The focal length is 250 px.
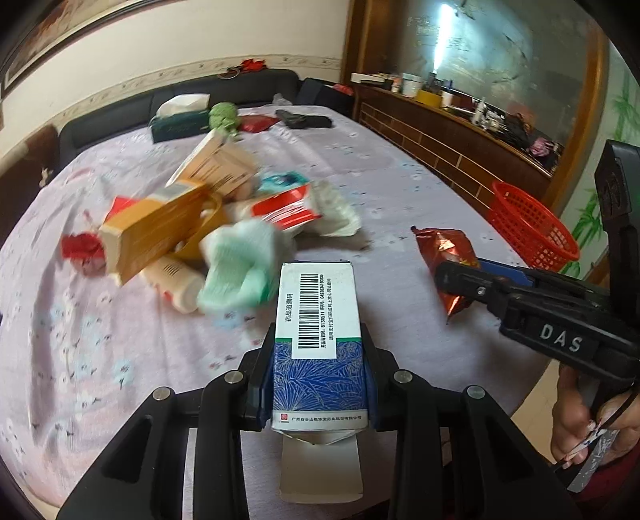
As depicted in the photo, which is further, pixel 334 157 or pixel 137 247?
pixel 334 157

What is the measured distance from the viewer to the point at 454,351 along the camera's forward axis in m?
0.164

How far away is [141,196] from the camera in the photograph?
27.2 cm

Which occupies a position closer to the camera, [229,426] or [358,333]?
[229,426]

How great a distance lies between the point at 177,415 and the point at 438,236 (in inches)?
6.87

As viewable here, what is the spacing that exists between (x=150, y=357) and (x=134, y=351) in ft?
0.054

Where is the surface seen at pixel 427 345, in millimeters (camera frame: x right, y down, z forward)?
(82, 60, 167)

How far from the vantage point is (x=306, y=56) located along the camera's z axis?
1316mm

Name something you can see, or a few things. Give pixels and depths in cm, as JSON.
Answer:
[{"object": "box", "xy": [318, 340], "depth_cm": 9.4}]

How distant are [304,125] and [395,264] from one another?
0.449 meters

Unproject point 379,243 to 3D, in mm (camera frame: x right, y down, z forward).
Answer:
(62, -23, 246)

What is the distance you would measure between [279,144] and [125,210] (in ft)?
1.161

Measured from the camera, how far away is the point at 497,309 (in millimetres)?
86

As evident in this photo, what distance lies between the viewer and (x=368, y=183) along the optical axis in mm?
338

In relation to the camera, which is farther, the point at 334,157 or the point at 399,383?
the point at 334,157

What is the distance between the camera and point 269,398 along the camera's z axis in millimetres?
75

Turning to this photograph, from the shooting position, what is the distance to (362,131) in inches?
20.84

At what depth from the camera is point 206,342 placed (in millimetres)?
153
